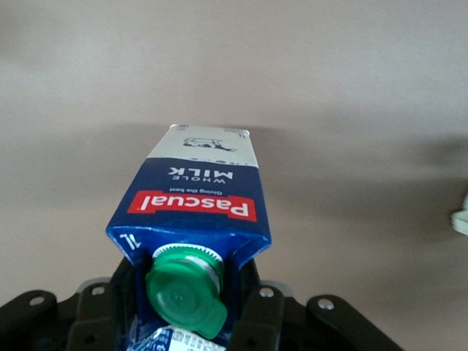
Q1. How wide do my fingers need to spread to hold the green cap?
A1. 3.0 cm

Q2. Report the depth value at the green cap.
A2. 12.3 cm

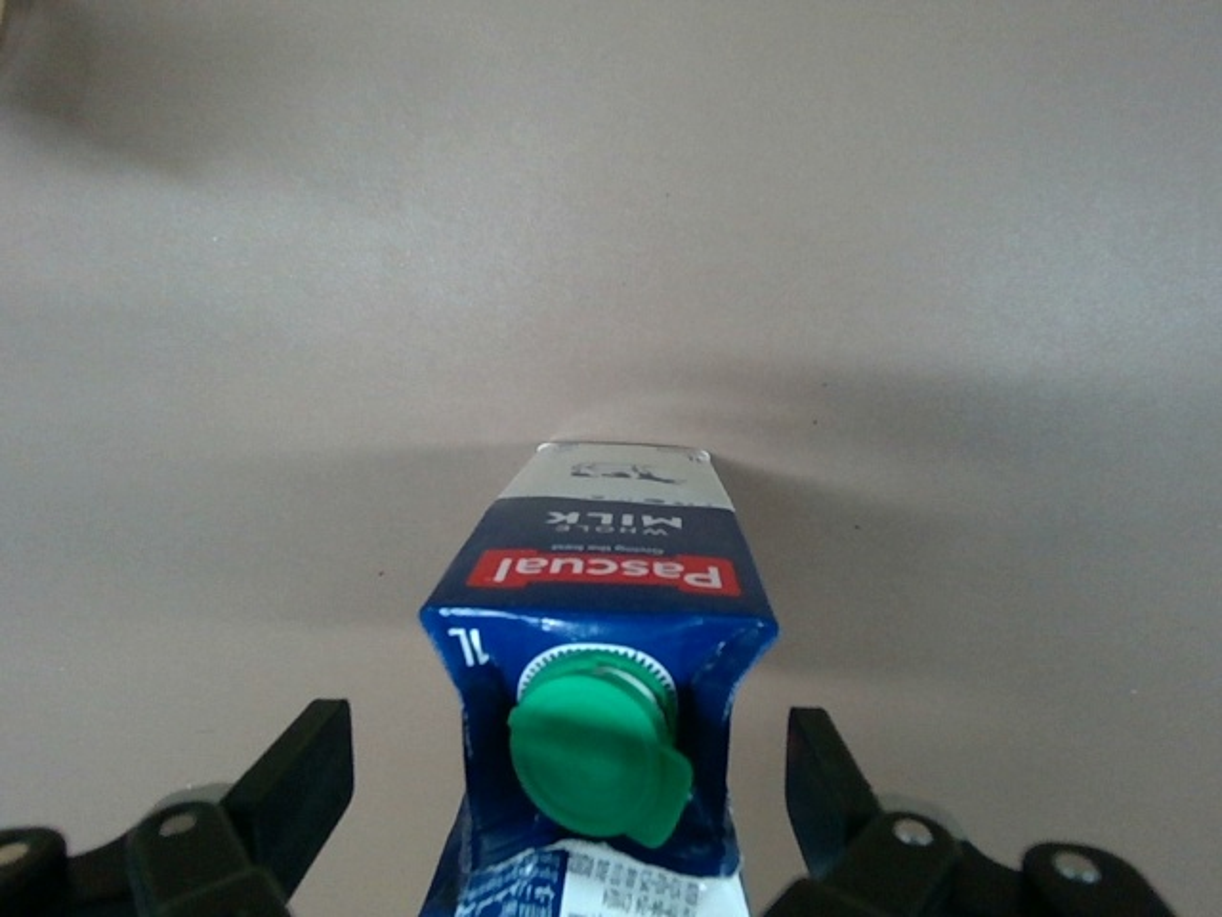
Q3. Report the depth value at the green cap.
A3. 12.9 cm

